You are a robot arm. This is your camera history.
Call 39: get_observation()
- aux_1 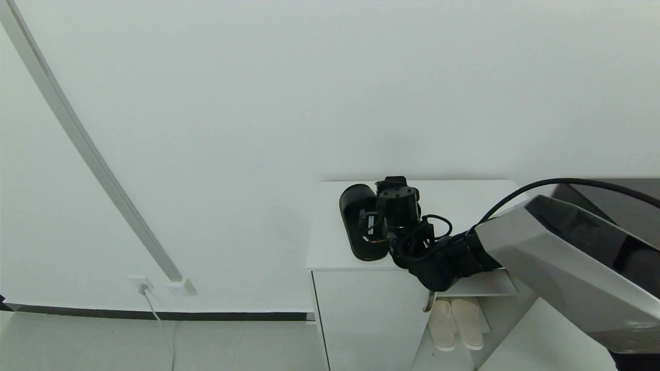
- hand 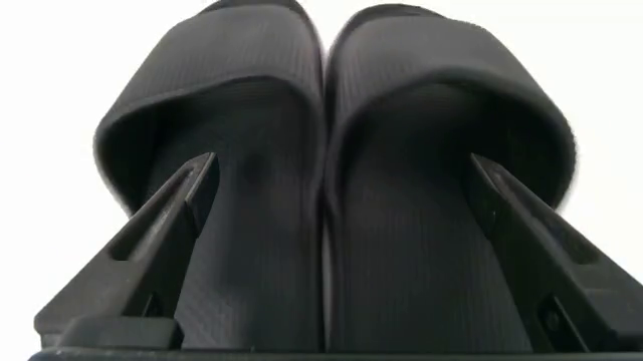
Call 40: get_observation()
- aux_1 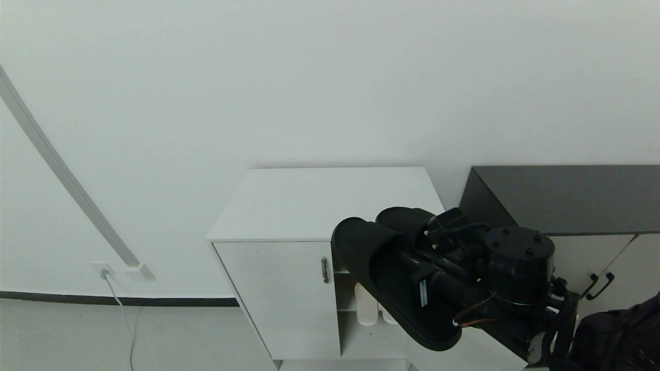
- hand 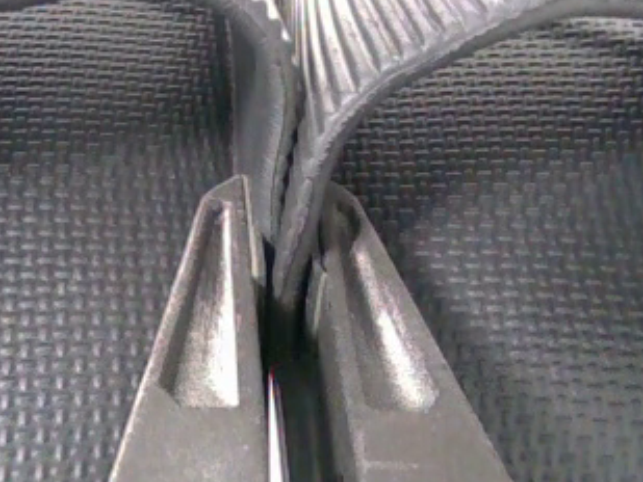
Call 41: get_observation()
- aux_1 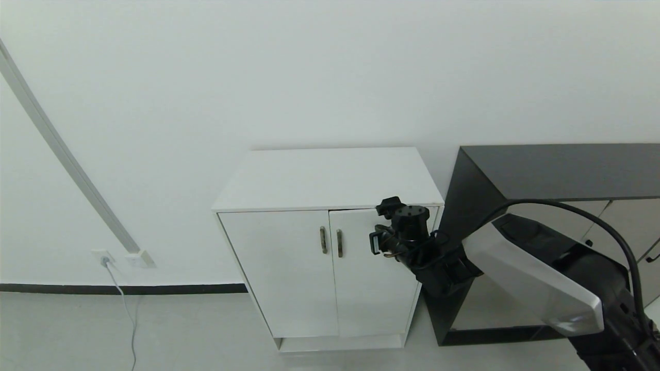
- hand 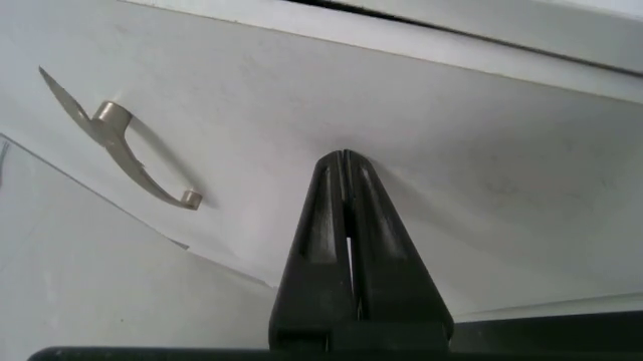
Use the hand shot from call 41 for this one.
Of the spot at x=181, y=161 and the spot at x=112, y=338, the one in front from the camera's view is the spot at x=181, y=161.
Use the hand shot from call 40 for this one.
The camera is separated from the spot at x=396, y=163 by 19.4 cm.
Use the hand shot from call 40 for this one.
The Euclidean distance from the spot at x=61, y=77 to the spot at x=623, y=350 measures 17.0 cm.
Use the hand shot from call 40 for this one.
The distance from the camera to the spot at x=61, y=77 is 19.3 cm.
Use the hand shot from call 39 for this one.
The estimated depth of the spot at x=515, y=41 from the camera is 22.7 cm.
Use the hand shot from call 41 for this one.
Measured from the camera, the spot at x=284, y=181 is 24.5 cm away.
